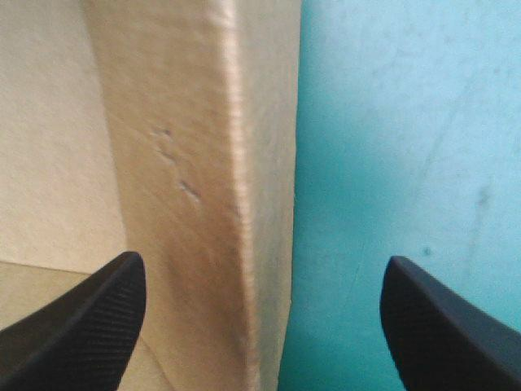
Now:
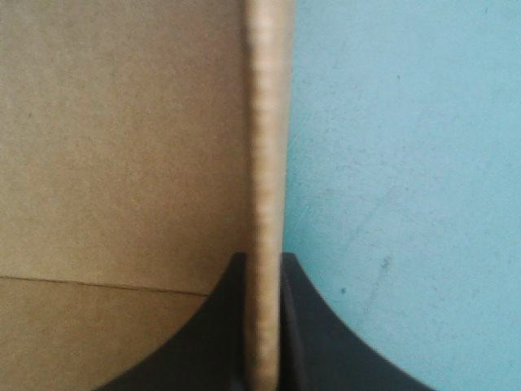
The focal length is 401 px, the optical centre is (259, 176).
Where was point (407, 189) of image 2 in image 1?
[498, 73]
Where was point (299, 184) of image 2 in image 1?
[322, 116]
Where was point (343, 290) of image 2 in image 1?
[426, 250]
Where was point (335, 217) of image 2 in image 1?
[389, 149]
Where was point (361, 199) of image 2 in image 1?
[424, 110]
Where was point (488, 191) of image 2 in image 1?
out of view
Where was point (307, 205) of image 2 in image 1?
[342, 144]
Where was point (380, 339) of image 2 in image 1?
[497, 303]
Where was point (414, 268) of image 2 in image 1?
out of view
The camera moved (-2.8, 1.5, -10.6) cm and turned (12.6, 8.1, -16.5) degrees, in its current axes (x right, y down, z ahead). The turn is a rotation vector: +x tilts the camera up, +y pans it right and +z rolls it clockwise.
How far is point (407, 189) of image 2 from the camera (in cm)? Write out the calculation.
In image 1: (498, 73)
Lens distortion: small
Without the rotation = (498, 73) rotated by (-12.6, -8.1, 16.5) degrees = (430, 224)
Shift in y = 224 − 189 = 35 px
Pixels from centre = 224 − 176 = 48 px
Depth = (focal length × move down − pixels from centre × move ahead) ÷ shift = (401 × 1.5 − 48 × (-10.6)) ÷ 35 = (601.5 − (-508.8)) ÷ 35 = 1110.3 ÷ 35 = 31.7 cm
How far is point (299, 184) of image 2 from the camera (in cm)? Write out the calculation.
In image 1: (322, 116)
Lens distortion: small
Without the rotation = (322, 116) rotated by (-12.6, -8.1, 16.5) degrees = (267, 216)
Shift in x = 267 − 299 = -32 px
Pixels from centre = 267 − 259 = 8 px
Depth = (focal length × move right − pixels from centre × move ahead) ÷ shift = (401 × (-2.8) − 8 × (-10.6)) ÷ (-32) = (-1122.8 − (-84.8)) ÷ (-32) = -1038 ÷ (-32) = 32.4 cm
